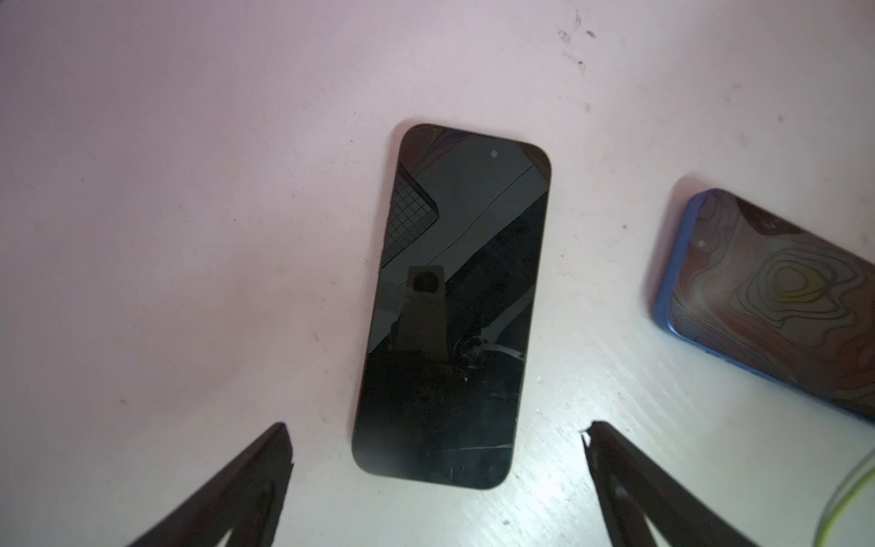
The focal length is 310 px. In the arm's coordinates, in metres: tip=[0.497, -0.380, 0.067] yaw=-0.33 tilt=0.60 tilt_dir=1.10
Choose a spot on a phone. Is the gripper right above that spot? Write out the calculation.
Phone: pixel (448, 344)
Where the gripper would land: (430, 401)
Error right in the picture ~ 0.008 m
Error up in the picture ~ 0.023 m
Picture right, in the arm's axes = (cos(yaw), sin(yaw)) = (cos(-0.33), sin(-0.33)) = (0.946, -0.324)
Picture up, in the arm's axes = (-sin(yaw), cos(yaw)) = (0.324, 0.946)
Move = error right * picture right + error up * picture up = 0.008 * (0.946, -0.324) + 0.023 * (0.324, 0.946) = (0.015, 0.019) m
New position = tip + move = (0.497, -0.380) + (0.015, 0.019) = (0.512, -0.361) m
Distance to move = sqrt(0.015**2 + 0.019**2) = 0.024 m
Lined up (within 0.02 m)? 0.024 >= 0.02, so no
